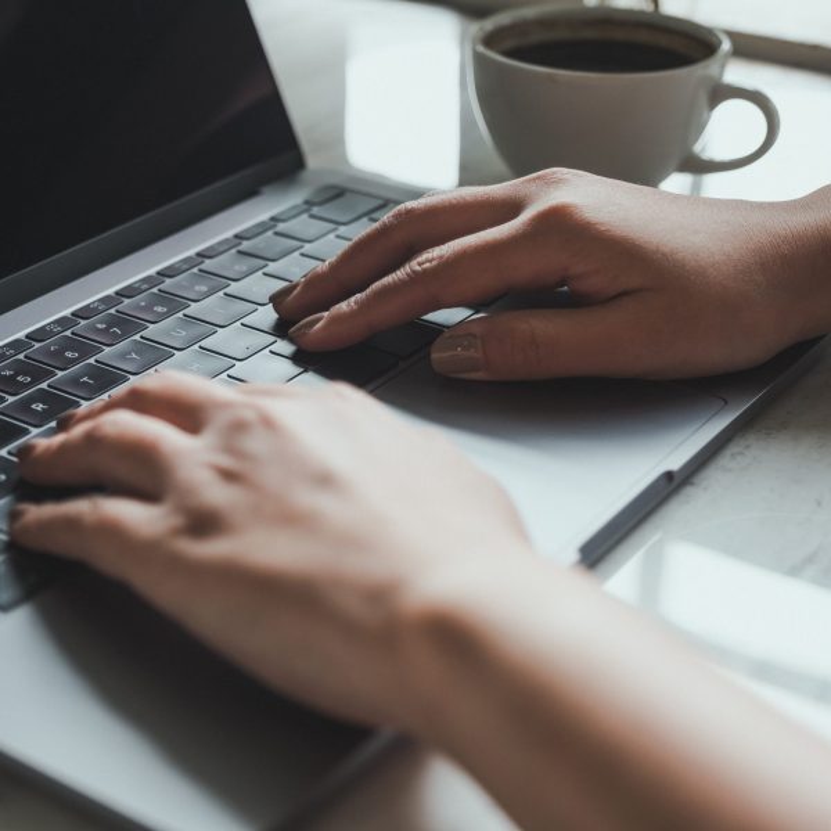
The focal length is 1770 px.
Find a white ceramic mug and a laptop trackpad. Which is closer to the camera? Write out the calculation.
White ceramic mug: pixel (605, 100), depth ~ 62.2 cm
Laptop trackpad: pixel (558, 441), depth ~ 50.0 cm
Comparison: 50.0 < 62.2
Answer: laptop trackpad
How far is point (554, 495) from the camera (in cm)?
47.8
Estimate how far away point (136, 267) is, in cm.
59.5
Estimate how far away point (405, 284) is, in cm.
53.7
